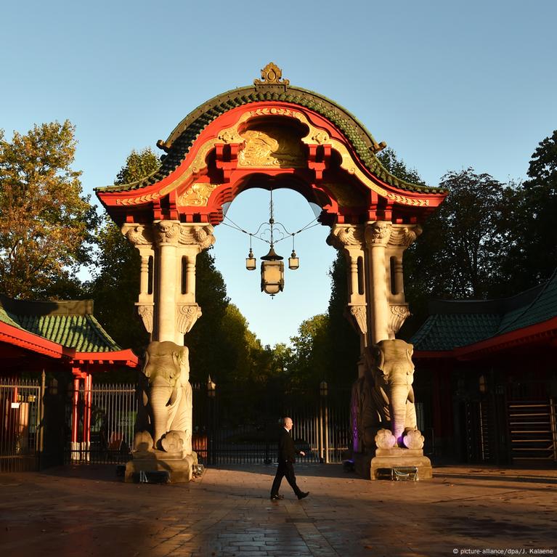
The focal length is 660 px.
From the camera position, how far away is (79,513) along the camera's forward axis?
10523mm

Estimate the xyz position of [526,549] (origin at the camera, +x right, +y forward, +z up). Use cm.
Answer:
(279, 743, -306)

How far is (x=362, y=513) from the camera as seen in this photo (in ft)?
34.3

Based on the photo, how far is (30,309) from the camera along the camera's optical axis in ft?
84.5

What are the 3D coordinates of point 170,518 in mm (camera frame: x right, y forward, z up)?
(-1654, 10055, -3662)

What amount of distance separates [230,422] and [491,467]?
19.2m

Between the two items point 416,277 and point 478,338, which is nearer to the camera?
point 478,338

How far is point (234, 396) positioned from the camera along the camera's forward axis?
108 feet

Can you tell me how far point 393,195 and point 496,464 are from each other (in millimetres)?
8731

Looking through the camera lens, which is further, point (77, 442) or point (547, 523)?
point (77, 442)

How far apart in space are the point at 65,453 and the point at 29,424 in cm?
201

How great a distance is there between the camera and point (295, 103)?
17312 mm

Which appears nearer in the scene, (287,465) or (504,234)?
(287,465)

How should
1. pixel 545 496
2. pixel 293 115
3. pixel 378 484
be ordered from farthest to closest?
pixel 293 115 → pixel 378 484 → pixel 545 496

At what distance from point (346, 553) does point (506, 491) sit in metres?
6.92

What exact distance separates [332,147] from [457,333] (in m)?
10.5

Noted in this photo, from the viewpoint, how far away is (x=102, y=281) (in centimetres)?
3747

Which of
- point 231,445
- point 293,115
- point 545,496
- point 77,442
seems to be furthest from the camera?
point 231,445

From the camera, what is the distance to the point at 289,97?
56.9ft

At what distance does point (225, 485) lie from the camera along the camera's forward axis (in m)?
14.9

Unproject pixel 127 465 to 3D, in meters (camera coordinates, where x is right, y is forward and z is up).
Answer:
(-3.53, 15.36, -4.36)

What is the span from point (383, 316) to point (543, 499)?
6662mm

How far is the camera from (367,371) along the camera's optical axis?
55.2ft
